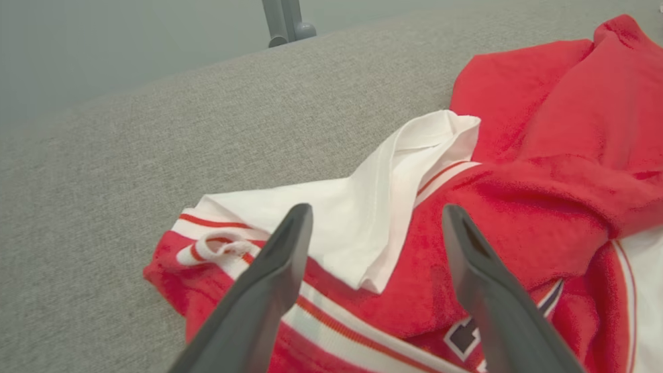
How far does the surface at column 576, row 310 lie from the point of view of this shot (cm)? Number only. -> 11.2
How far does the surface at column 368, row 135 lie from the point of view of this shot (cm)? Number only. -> 21.5
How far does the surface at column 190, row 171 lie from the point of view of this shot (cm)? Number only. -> 20.8
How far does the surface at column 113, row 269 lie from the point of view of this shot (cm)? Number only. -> 16.8
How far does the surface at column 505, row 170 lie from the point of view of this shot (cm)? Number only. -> 12.7
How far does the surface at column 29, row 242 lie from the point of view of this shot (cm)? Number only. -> 18.5
